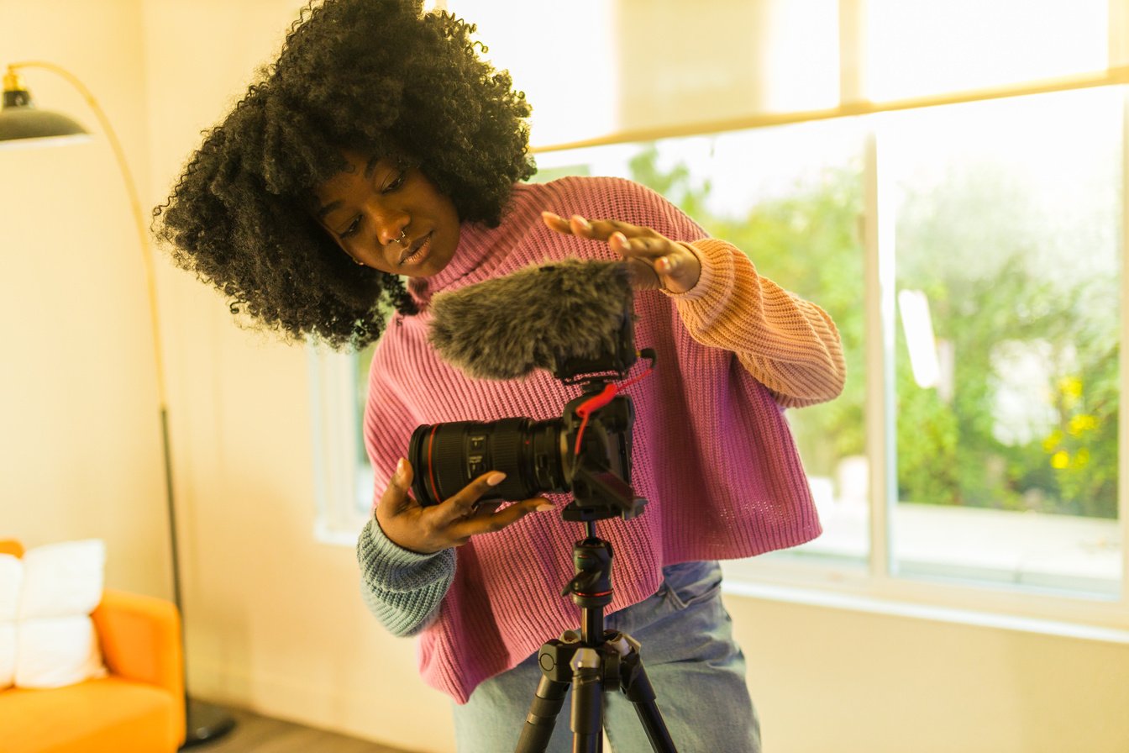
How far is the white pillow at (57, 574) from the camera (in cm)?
250.2
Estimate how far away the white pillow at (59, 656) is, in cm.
242.4
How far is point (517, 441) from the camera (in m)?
0.98
